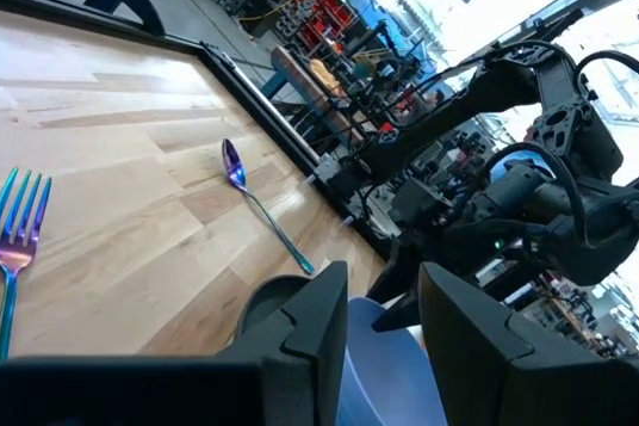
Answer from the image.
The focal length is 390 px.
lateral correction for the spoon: Left
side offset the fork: 8.3 inches to the left
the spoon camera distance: 19.9 inches
